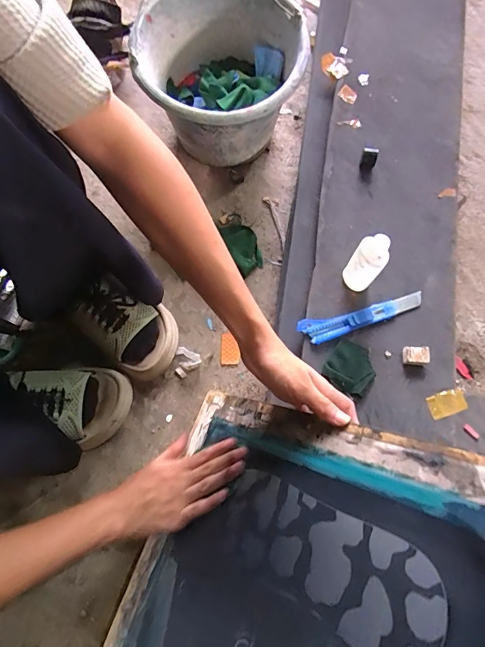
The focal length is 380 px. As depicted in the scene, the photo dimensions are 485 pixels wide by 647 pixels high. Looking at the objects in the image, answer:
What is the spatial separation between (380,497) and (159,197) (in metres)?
0.294

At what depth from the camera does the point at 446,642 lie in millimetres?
225

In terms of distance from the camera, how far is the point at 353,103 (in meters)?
0.604

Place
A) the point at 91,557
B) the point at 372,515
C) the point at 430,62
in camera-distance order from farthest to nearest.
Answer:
the point at 430,62, the point at 91,557, the point at 372,515

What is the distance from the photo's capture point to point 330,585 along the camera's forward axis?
28.5 cm

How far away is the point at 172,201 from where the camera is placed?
31.2 cm

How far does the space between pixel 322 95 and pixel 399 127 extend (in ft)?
0.435

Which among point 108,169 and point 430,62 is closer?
point 108,169

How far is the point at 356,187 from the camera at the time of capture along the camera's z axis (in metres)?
0.559

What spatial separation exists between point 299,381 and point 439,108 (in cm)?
54.3

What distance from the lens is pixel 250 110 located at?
0.486 meters

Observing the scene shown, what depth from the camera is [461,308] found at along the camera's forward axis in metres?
0.568

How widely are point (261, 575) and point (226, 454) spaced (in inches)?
4.72

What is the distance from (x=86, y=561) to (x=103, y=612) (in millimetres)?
58

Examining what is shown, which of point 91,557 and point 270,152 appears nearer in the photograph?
point 91,557

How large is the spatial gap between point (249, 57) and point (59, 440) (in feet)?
2.067

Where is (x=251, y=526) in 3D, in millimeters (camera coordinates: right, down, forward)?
(9, 191, 358)

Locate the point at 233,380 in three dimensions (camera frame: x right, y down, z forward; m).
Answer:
(-0.013, 0.080, 0.534)

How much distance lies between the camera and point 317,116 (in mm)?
606

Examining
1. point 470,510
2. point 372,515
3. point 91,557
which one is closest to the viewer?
point 470,510

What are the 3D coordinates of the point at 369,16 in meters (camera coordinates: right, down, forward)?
(0.219, -0.528, 0.654)

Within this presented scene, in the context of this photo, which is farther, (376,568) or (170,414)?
(170,414)

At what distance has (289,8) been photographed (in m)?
0.524
